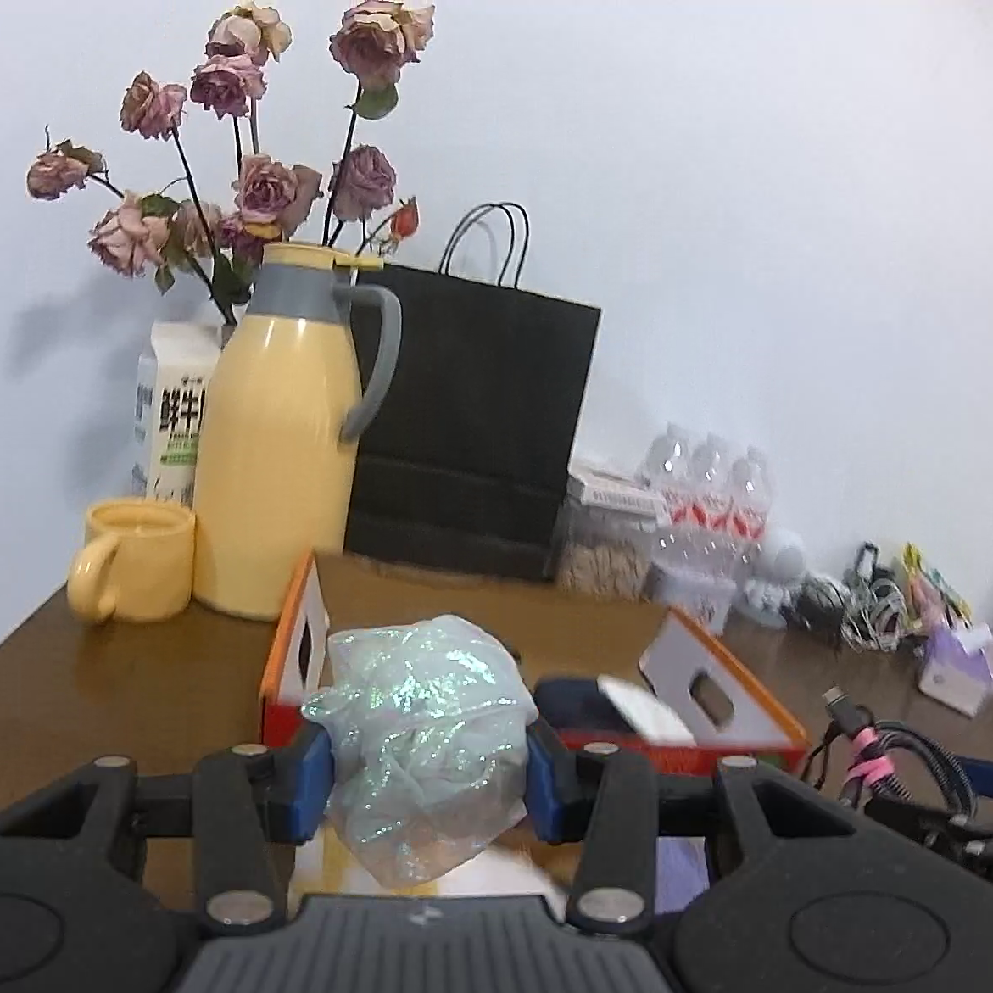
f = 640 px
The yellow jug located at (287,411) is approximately 12.9 centimetres in width.
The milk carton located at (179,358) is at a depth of 53.5 centimetres.
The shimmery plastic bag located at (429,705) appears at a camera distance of 13.2 centimetres.
